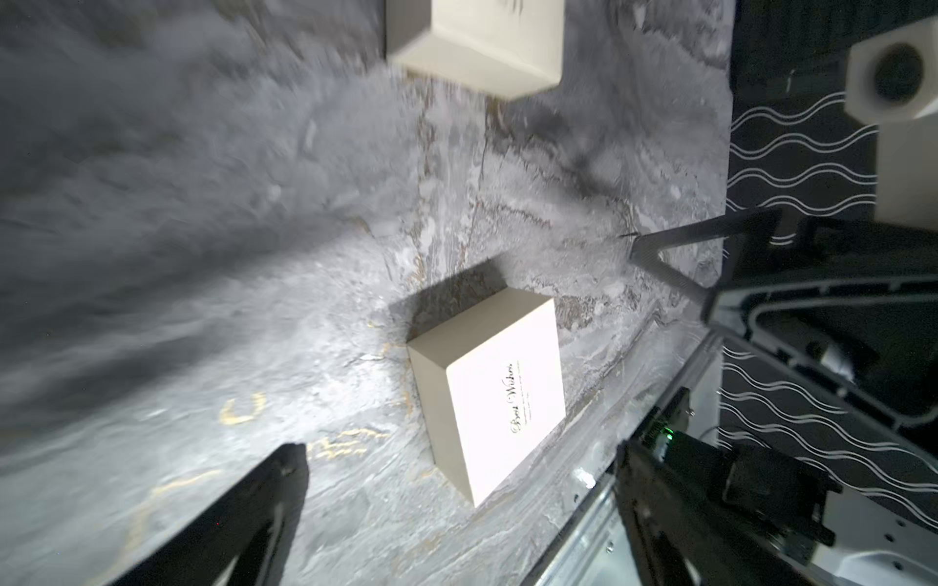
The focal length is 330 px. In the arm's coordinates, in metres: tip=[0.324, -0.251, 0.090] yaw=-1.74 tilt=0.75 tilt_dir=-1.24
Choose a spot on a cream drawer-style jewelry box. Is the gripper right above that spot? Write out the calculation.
Cream drawer-style jewelry box: at (486, 361)
Going straight down, the gripper lands at: (357, 373)
Offset right in the image ~ 0.050 m
Offset up in the image ~ 0.004 m
Image right, in the arm's axes = (cos(yaw), sin(yaw)) = (cos(-1.74), sin(-1.74)) = (-0.168, -0.986)
Image up, in the arm's axes = (-sin(yaw), cos(yaw)) = (0.986, -0.168)
Move = offset right * image right + offset up * image up = 0.050 * (-0.168, -0.986) + 0.004 * (0.986, -0.168) = (-0.004, -0.050) m
Target = tip + move = (0.324, -0.251) + (-0.004, -0.050) = (0.320, -0.301) m
Length of the move = sqrt((-0.004)**2 + (-0.050)**2) = 0.050 m
Lined up (within 0.02 m)? 0.050 >= 0.02, so no
